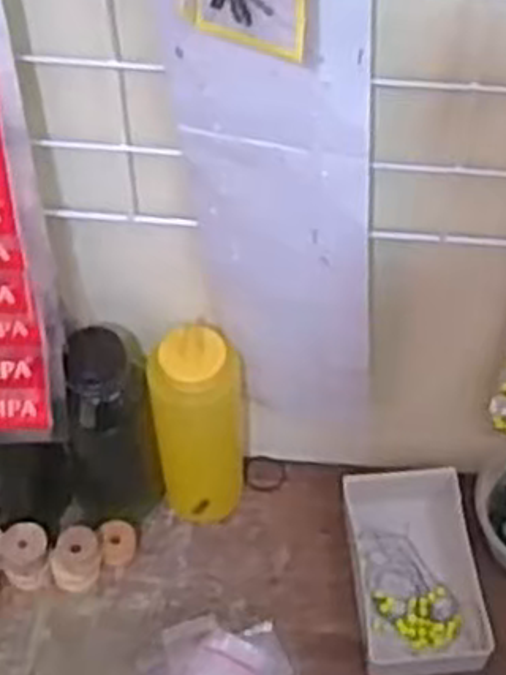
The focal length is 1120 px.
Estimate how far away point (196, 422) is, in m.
0.749
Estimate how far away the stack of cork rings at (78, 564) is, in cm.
79.4
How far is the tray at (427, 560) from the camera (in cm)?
79.8
